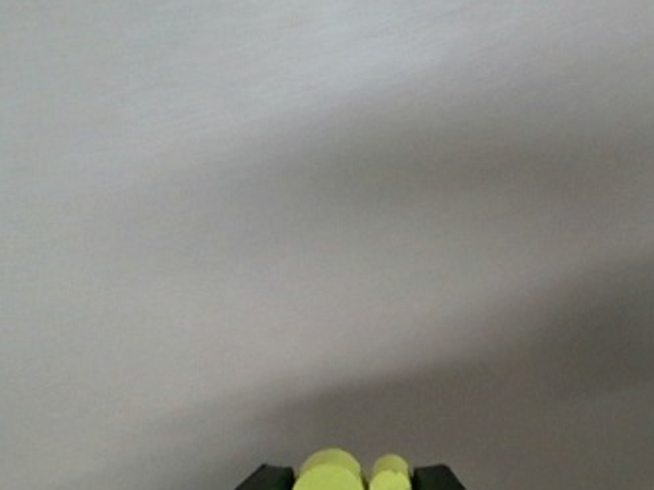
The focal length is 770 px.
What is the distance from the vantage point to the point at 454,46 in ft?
0.590

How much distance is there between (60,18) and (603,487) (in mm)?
183

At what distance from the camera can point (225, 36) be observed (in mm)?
187

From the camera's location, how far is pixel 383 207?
0.624 ft

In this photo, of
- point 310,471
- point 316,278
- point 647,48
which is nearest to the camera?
point 310,471

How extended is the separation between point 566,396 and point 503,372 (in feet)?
0.057

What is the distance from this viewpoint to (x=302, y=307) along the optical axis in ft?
0.651

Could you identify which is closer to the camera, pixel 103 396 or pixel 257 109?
pixel 257 109

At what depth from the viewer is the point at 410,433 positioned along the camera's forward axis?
0.661ft

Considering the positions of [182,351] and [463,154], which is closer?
[463,154]

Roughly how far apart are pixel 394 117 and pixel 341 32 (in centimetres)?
2.4

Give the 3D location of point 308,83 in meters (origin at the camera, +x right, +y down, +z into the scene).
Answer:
(-0.004, -0.040, 0.187)

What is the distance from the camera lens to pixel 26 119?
199 mm

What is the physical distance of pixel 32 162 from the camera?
0.659 feet

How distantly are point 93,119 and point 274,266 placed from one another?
0.192 feet

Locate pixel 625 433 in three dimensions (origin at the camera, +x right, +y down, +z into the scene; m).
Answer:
(0.077, 0.049, 0.193)

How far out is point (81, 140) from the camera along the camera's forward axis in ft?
0.649

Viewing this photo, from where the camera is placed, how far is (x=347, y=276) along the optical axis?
0.195m

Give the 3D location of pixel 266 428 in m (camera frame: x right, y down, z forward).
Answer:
(-0.015, 0.048, 0.206)

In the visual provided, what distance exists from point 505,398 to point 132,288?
0.100 m

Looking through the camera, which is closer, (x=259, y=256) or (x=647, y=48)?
(x=647, y=48)

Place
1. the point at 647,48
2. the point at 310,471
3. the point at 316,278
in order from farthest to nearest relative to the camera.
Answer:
the point at 316,278 > the point at 647,48 > the point at 310,471

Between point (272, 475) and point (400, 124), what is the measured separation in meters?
0.086
